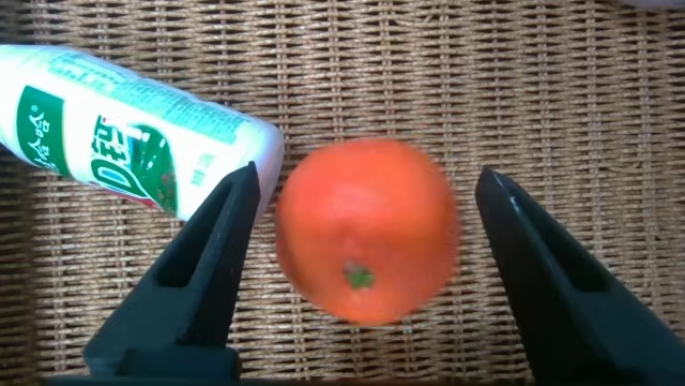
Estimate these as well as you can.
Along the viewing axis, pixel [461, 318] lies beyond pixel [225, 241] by 9.9 cm.
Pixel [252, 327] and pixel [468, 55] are 18.7 cm apart.
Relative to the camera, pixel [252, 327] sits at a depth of 18.0 cm.
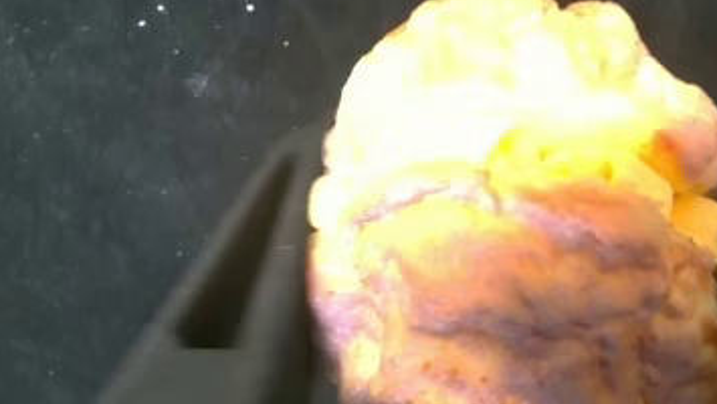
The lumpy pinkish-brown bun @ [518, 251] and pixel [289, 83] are 6.6 cm apart.
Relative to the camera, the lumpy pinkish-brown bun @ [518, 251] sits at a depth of 7.6 cm.
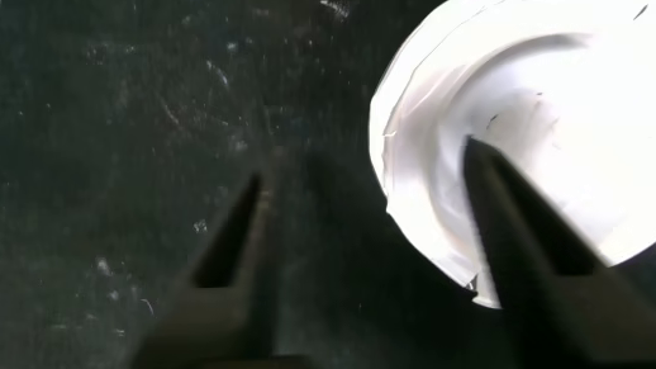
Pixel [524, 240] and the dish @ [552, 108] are 6.3 cm apart.
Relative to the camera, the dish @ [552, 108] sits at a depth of 12.6 cm.
